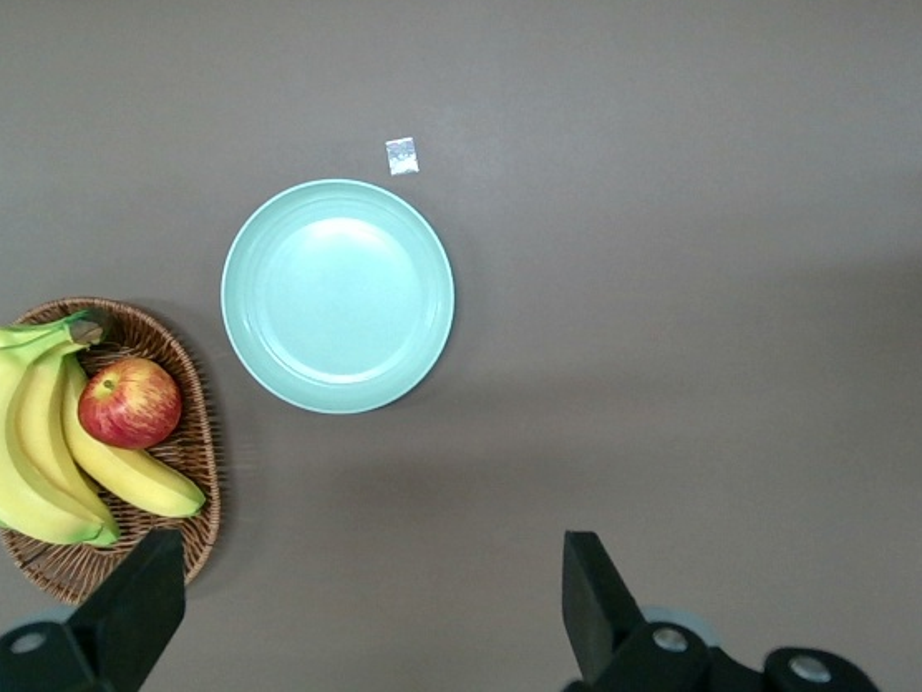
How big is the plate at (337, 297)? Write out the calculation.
Actual size ≈ 19.9 cm
Opposite edges: (338, 180), (338, 414)
Size in pixels = 414 - 180 = 234 px
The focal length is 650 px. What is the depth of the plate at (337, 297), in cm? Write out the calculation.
Depth = focal length * actual size / size in pixels = 650 * 19.9 / 234 = 55.3 cm
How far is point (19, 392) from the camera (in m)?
0.491
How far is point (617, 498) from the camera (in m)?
0.563
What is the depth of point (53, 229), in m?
0.577
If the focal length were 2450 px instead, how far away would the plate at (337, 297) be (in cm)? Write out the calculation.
Depth = focal length * actual size / size in pixels = 2450 * 19.9 / 234 = 208.4 cm
